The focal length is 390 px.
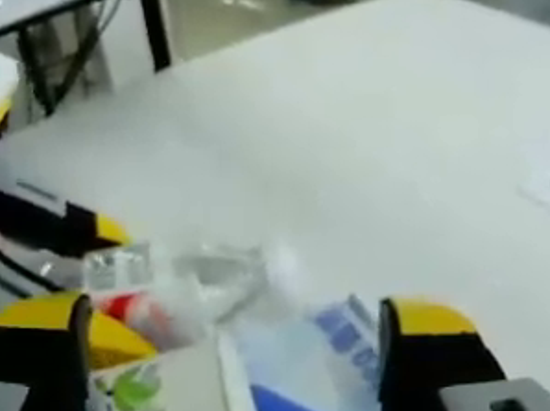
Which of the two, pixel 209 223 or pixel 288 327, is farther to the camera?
pixel 209 223

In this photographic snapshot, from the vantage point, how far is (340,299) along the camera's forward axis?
9.48 inches

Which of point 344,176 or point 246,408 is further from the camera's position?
point 344,176

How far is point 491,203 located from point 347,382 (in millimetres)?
194

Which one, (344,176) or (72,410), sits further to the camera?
(344,176)

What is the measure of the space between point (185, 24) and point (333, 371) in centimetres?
329.7

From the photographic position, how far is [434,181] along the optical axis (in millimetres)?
315

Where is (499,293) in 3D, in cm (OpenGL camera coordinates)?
(15.1, -6.6, -23.0)

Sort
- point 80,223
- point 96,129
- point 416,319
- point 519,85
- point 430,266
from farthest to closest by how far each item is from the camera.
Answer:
point 519,85
point 96,129
point 430,266
point 80,223
point 416,319

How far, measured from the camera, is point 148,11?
57.1 cm

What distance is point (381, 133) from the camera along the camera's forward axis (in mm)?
368

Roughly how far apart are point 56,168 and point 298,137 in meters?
0.242

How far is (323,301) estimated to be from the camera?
0.241m

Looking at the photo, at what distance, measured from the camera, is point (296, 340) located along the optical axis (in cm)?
21.3

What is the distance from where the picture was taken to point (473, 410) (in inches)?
2.26

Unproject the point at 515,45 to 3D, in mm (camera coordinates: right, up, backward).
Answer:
(426, 248, -540)

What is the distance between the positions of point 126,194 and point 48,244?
0.123 meters

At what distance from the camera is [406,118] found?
387mm

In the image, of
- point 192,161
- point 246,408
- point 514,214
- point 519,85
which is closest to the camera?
point 246,408

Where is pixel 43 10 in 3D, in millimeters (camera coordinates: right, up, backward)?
(-258, 210, -339)

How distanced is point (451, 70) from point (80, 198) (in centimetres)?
47.1

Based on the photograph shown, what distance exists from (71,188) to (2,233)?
0.488 feet

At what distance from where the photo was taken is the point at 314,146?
359mm
